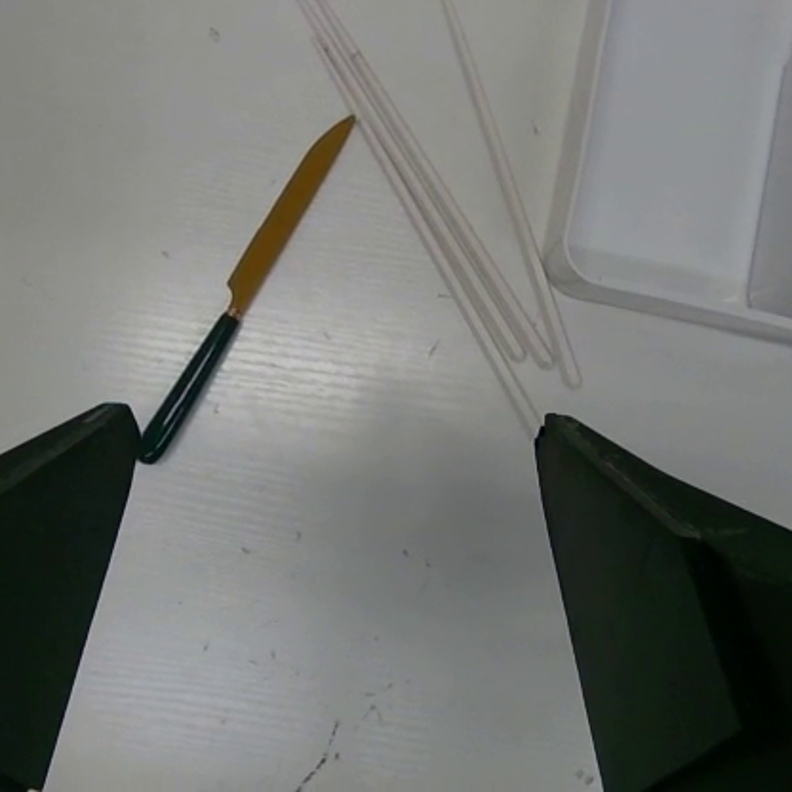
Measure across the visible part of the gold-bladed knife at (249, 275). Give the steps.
Actual size: about 19.1 cm
Opposite edges: (144, 461), (337, 121)
Apparent size = sqrt((337 - 144)^2 + (461 - 121)^2) = 391 px
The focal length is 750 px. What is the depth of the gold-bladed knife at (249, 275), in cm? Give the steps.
Distance from the camera = focal length * actual size / apparent size = 750 * 19.1 / 391 = 36.6 cm
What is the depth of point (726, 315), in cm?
33.3
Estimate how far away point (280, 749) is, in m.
0.349
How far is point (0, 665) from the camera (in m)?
0.098
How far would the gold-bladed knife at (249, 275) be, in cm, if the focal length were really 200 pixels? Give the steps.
Distance from the camera = focal length * actual size / apparent size = 200 * 19.1 / 391 = 9.8 cm
